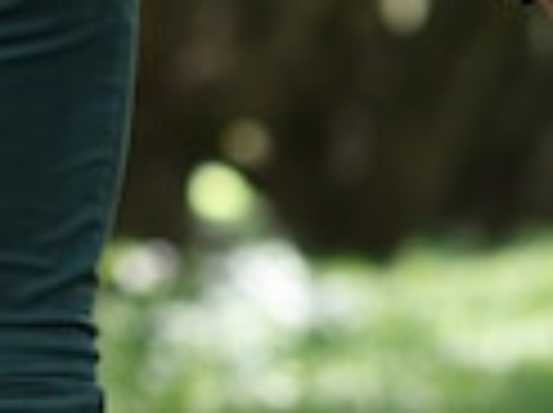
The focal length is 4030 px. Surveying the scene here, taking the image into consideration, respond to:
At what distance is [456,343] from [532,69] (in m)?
10.8

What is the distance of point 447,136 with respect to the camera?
23.3 metres

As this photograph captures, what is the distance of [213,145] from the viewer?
17392 millimetres

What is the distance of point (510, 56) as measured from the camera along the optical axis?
77.6ft

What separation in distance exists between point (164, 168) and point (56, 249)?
1465cm

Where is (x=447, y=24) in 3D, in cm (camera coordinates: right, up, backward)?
(95, 101, -2245)

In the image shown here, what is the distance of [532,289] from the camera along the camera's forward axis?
707 inches

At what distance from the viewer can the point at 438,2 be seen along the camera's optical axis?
22207 millimetres

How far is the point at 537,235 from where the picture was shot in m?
25.5

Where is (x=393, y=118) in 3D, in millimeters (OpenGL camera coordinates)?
(655, 493, -22686)

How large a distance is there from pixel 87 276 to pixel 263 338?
10902mm

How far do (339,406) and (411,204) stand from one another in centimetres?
1245

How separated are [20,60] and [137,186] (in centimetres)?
1505

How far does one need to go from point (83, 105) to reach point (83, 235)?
0.34 feet

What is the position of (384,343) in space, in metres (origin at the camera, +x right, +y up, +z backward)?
(0.37, -0.47, -13.86)

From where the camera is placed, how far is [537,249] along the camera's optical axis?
2343cm

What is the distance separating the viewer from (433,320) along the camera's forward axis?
591 inches

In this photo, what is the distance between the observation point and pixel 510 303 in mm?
16752
